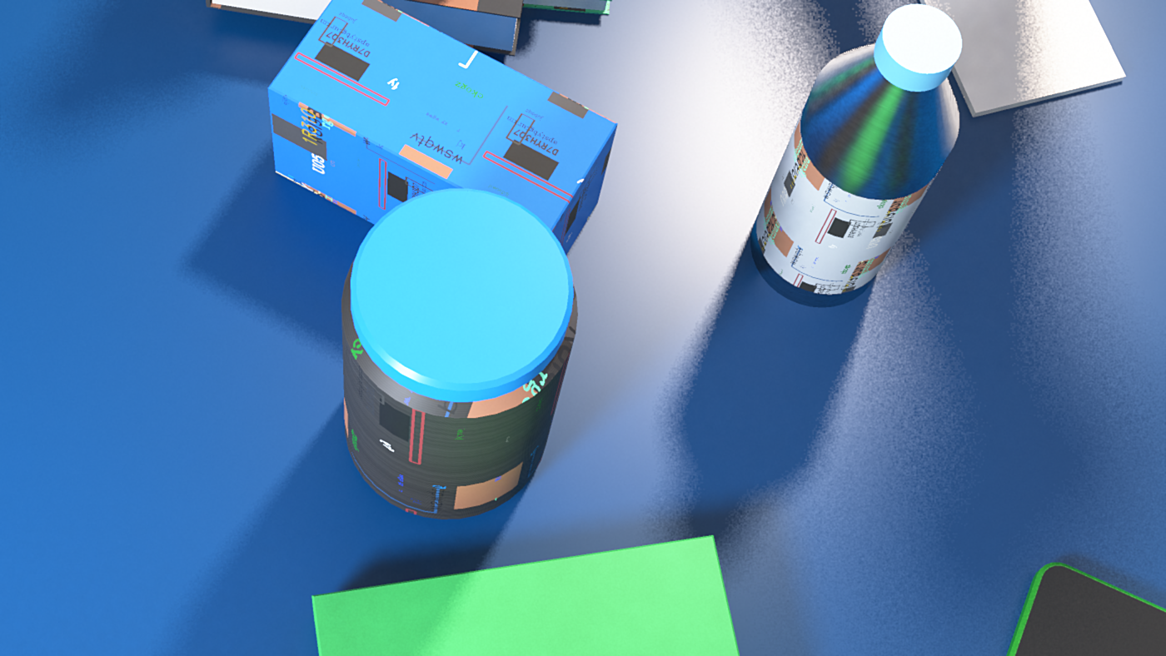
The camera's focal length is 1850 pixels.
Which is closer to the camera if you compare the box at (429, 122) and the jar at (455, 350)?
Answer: the jar
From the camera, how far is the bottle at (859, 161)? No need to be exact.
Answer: 72 cm
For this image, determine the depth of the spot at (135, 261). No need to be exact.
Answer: 81 cm
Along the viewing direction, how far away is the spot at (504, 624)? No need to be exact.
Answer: 73 cm
